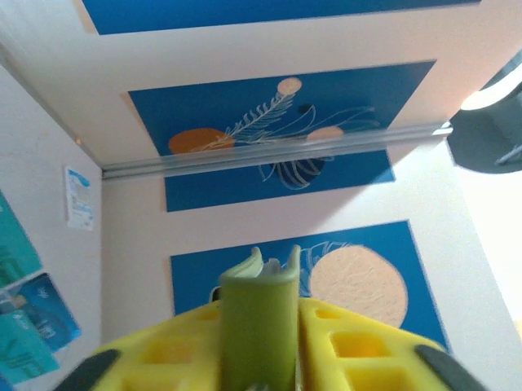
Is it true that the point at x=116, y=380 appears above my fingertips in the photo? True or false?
False.
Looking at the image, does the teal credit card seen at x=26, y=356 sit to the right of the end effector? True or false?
False.
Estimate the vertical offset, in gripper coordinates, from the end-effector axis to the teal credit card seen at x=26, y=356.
Down: 178 millimetres.
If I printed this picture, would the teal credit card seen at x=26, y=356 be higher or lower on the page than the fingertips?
Lower.
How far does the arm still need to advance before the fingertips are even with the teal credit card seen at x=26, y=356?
120 millimetres.
